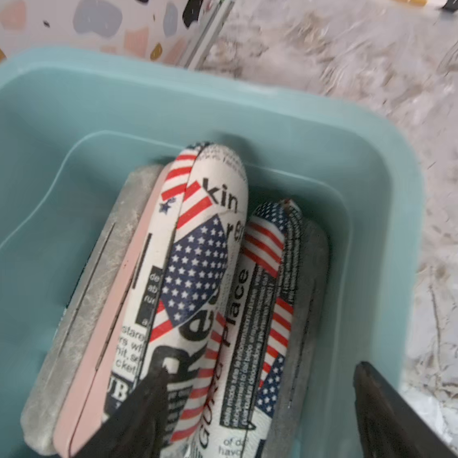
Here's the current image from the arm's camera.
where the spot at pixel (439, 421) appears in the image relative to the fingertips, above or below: below
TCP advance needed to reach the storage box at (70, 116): 12 centimeters
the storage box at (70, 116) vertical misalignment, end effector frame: up: 7 centimeters
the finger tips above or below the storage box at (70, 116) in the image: below
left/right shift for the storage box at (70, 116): left: 12 centimeters
